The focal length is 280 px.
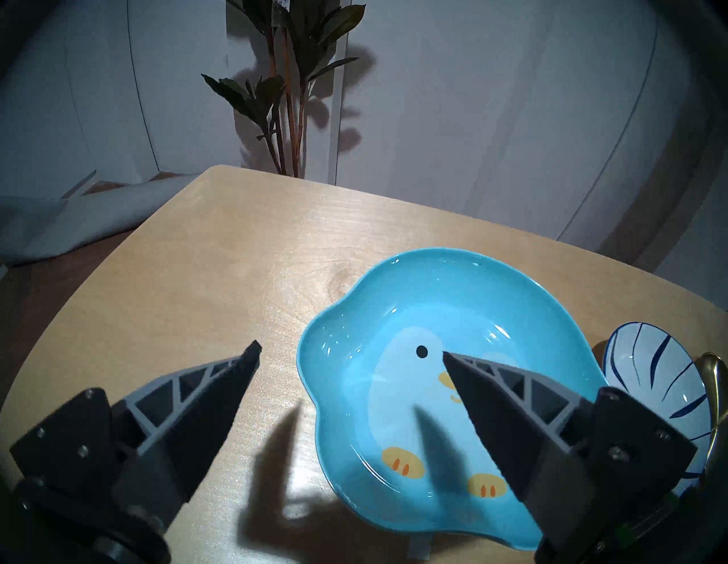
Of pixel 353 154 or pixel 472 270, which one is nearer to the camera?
pixel 472 270

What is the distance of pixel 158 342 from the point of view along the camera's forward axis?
0.217 metres

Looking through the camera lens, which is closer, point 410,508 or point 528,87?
point 410,508

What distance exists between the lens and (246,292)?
0.262m

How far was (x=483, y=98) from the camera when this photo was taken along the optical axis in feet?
3.916

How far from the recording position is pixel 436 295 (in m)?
0.268

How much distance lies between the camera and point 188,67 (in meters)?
1.250

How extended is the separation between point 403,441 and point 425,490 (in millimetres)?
35

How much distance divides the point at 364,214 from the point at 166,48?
176.5 centimetres

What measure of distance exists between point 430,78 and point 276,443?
150.7 cm

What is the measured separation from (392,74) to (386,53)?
0.101 meters

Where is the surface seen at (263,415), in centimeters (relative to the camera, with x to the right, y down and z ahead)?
(-6.8, 9.8, 19.2)

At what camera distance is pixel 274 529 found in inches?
5.71

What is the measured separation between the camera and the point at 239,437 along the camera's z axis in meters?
0.179

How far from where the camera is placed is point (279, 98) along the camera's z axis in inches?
41.11

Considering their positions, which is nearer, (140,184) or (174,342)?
(174,342)

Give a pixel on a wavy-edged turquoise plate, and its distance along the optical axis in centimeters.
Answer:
(393, 315), 25.7 centimeters

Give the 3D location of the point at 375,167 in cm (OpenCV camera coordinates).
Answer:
(10.2, -64.9, 156.1)
